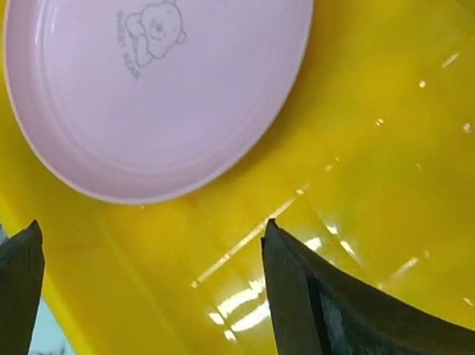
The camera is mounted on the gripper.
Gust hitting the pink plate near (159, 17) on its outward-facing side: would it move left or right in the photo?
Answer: Right.
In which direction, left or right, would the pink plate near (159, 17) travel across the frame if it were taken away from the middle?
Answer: Left.
